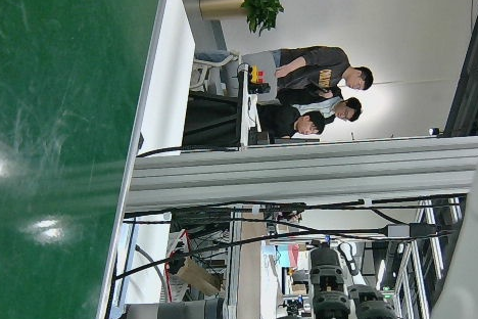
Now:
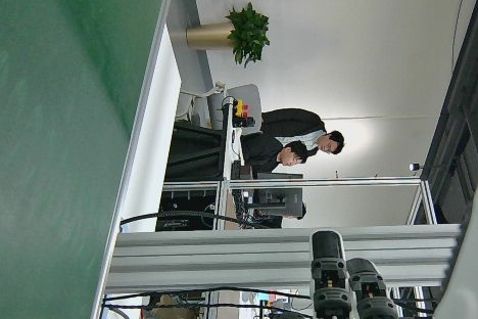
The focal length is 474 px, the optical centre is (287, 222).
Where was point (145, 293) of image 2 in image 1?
[167, 210]
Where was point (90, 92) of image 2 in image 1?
[112, 4]
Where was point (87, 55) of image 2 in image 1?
out of view
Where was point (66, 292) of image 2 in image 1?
[101, 169]
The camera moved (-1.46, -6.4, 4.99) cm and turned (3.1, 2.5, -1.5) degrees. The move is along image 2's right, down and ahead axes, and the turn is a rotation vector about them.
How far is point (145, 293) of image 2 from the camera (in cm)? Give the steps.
Match in image 1: (167, 210)
Lens distortion: small
Without the rotation = (167, 210) rotated by (-3.1, -2.5, 1.5) degrees = (145, 232)
Disparity in y = 232 - 293 = -61 px
Pixels from centre = 232 - 222 = 10 px
Depth = (focal length * move down - pixels from centre * move ahead) / disparity = (474 * (-6.4) - 10 * 4.99) / (-61) = (-3033.6 - 49.9) / (-61) = -3083.5 / (-61) = 50.5 cm
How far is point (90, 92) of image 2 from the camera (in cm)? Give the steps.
Match in image 1: (112, 4)
Lens distortion: small
Without the rotation = (112, 4) rotated by (-3.1, -2.5, 1.5) degrees = (98, 26)
Disparity in y = 26 - 92 = -66 px
Pixels from centre = 26 - 222 = -196 px
Depth = (focal length * move down - pixels from centre * move ahead) / disparity = (474 * (-6.4) - (-196) * 4.99) / (-66) = (-3033.6 - (-978.04)) / (-66) = -2055.56 / (-66) = 31.1 cm
